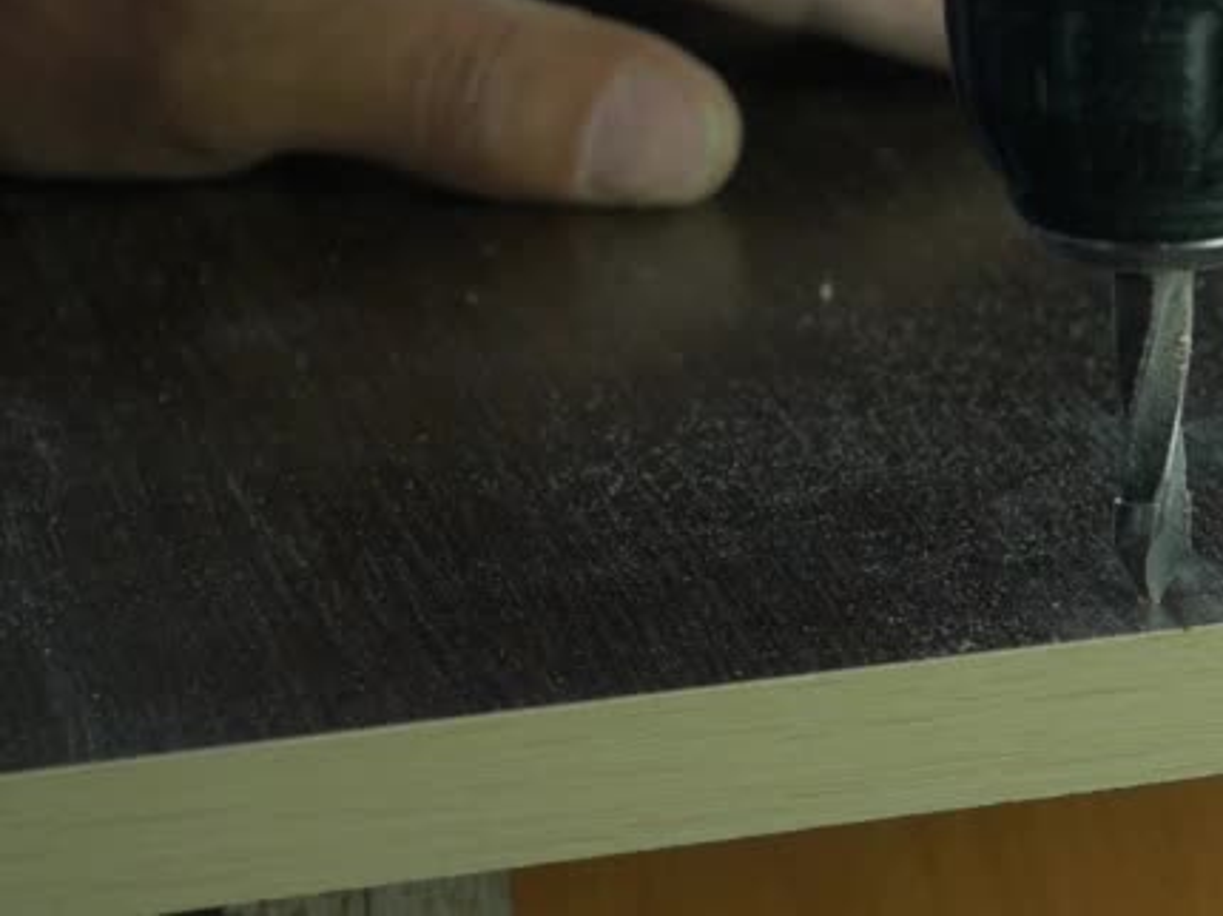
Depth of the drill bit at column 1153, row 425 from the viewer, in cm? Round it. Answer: 49 centimeters.
